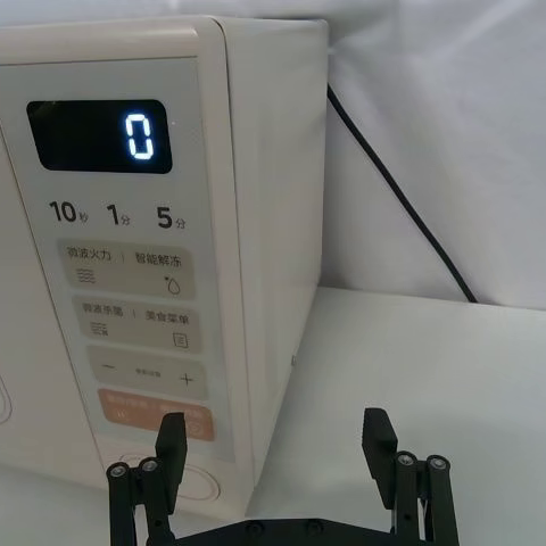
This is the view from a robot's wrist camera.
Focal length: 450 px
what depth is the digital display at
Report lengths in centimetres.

Somewhere near 15.4 cm.

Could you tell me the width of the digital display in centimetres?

Just about 2.4 cm.

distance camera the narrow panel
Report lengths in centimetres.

The depth is 17.2 cm.

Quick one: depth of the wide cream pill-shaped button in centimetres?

The wide cream pill-shaped button sits about 23.6 cm away.

